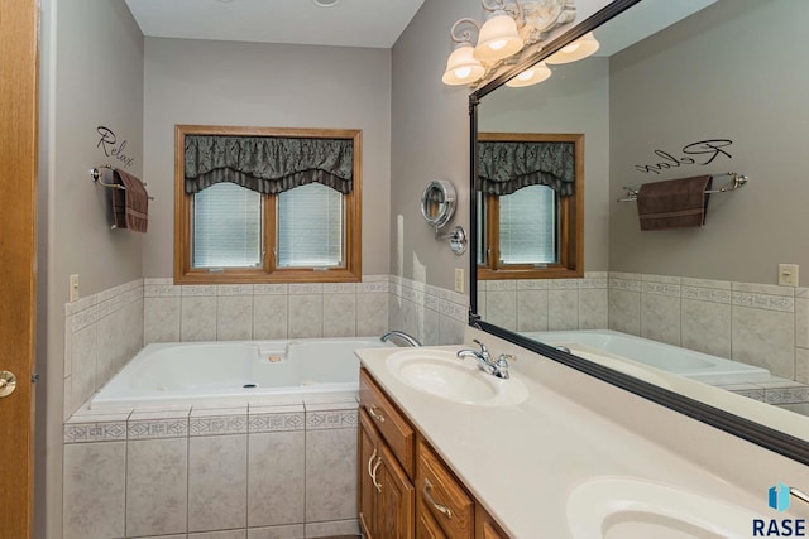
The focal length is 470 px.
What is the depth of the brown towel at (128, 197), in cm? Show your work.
Edges: (131, 174), (128, 230)
Real span ≈ 29.4 cm
Span in pixels = √((131 - 128)² + (230 - 174)²) = 56 px
Distance = focal length × real span / span in pixels = 470 × 29.4 / 56 = 246.8 cm
